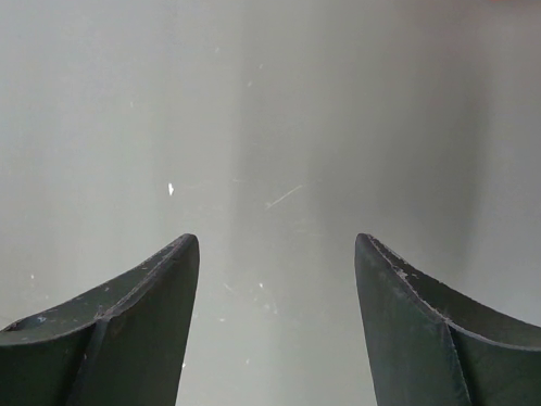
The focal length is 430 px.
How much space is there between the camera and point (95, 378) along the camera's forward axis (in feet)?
0.227

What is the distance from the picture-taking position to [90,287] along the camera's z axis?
0.968ft

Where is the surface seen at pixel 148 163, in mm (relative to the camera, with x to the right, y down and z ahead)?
(-74, -24, 259)

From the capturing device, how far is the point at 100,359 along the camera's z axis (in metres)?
0.071

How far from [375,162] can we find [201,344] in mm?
147

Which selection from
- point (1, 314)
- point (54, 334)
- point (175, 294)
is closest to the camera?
point (54, 334)

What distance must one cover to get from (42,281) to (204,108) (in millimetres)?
191

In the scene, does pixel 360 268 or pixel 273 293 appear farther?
pixel 273 293

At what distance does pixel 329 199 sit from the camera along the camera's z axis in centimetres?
20.5

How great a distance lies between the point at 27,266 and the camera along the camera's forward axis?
32.7 centimetres

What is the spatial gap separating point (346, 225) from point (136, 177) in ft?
0.448

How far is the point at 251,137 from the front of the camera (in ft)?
0.730

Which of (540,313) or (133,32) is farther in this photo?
(133,32)

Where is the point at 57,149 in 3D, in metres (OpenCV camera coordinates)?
(-0.148, -0.037, 0.298)

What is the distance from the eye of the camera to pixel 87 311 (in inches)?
3.31

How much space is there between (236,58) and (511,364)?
20.3 cm

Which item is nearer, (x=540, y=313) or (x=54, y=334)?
(x=54, y=334)

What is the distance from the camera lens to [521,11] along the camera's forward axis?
15.8 cm

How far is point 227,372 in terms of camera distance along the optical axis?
246 mm

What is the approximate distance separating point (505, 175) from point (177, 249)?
13.1 centimetres

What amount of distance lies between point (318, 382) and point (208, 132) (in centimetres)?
14.4

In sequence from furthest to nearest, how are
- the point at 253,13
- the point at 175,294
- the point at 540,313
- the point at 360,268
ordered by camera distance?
1. the point at 253,13
2. the point at 540,313
3. the point at 360,268
4. the point at 175,294

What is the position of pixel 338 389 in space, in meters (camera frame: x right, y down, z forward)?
(0.034, 0.093, 0.213)
